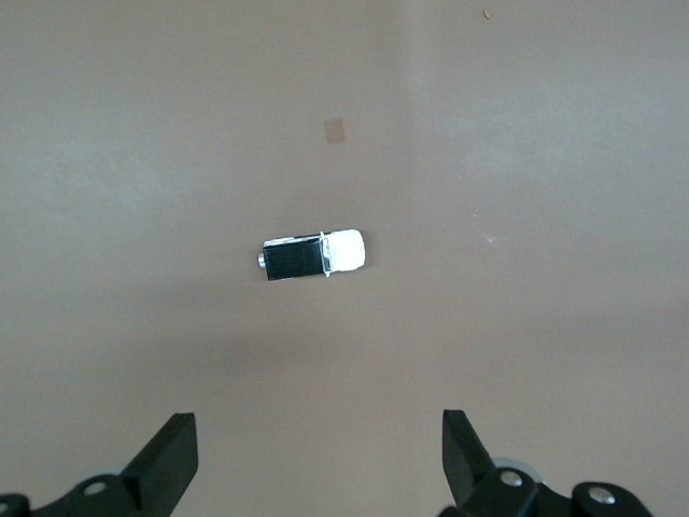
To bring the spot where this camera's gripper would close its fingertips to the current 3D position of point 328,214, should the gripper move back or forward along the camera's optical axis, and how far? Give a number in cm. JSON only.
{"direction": "forward", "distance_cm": 38.0}

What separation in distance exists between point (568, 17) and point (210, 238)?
1.714 ft

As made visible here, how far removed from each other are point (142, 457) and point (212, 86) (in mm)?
504

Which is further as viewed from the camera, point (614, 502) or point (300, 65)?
point (300, 65)

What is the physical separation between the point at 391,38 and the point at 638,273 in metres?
0.436

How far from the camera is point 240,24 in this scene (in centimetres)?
51.2

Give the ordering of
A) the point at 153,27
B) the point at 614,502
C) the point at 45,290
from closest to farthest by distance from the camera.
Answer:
the point at 614,502, the point at 153,27, the point at 45,290

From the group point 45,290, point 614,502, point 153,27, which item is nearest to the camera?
point 614,502

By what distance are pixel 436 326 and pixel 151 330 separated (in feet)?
1.285

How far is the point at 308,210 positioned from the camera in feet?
1.788

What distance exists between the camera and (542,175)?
52.6 centimetres

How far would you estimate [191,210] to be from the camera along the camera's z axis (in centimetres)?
54.9

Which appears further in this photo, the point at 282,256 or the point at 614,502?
the point at 282,256

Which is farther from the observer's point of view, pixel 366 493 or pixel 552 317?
pixel 366 493

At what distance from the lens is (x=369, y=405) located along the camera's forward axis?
0.580 m

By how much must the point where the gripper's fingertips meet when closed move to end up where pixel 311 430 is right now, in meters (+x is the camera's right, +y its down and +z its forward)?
(-0.041, 0.174, 0.424)

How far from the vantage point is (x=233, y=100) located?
1.726ft

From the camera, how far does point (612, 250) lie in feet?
1.758

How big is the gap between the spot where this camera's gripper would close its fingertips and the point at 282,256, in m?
0.366

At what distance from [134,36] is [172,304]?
34.6 cm

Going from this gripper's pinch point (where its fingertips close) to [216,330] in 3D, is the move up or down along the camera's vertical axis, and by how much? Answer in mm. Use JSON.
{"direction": "down", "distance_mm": 30}

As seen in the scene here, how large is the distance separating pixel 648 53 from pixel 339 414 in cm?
60.2

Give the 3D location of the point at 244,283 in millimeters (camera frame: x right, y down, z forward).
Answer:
(-138, 28, 562)

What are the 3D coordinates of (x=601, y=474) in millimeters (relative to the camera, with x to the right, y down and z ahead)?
(357, 298, 583)

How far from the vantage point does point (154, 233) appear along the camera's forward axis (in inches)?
21.85

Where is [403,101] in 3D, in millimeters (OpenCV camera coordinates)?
(69, -201, 519)

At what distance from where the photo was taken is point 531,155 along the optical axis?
52.3 centimetres
